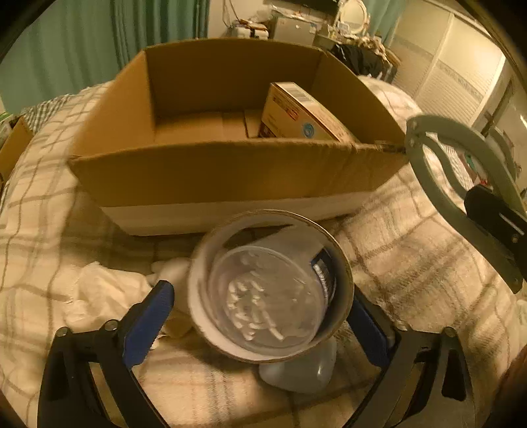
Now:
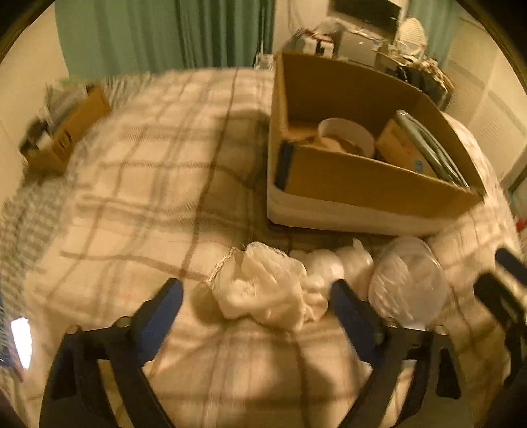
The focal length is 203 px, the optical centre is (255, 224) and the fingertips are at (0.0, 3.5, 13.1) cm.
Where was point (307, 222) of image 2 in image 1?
[158, 229]
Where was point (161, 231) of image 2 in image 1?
[44, 259]
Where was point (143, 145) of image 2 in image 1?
[36, 178]
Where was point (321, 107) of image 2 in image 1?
[200, 94]
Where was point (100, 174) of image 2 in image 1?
[9, 213]
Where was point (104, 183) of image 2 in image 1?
[11, 221]
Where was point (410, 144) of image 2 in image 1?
[293, 107]
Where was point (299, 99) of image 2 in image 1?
[167, 93]
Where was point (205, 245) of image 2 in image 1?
[63, 268]
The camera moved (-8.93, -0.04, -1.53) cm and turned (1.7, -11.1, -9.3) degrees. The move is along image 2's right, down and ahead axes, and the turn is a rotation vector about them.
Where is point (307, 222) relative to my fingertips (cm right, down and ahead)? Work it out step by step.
Match in image 1: (158, 229)
Lens distortion: too large to triangulate
Depth by eye ≈ 15.3 cm
Right of the camera = (x - centre x) * depth / focal length = (307 - 255) * 15.3 / 203 = 3.9 cm
Down from the camera = (y - centre y) * depth / focal length = (222 - 224) * 15.3 / 203 = -0.2 cm
From the fingertips = (right, down, depth) - fingertips = (3.9, -0.2, 15.3) - (0.0, 3.5, 13.1) = (3.9, -3.7, 2.2) cm
Would closing now pinch that exact spot? no
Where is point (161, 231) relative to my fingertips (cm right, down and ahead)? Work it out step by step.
Match in image 1: (44, 259)
Lens distortion: too large to triangulate
Depth by eye ≈ 14.0 cm
Right of the camera ≈ -7.0 cm
Down from the camera ≈ 0.5 cm
From the fingertips = (right, down, depth) - fingertips = (-7.0, 0.5, 14.0) - (0.0, 3.5, 13.1) = (-7.0, -3.0, 0.9) cm
Would closing now pinch that exact spot? no
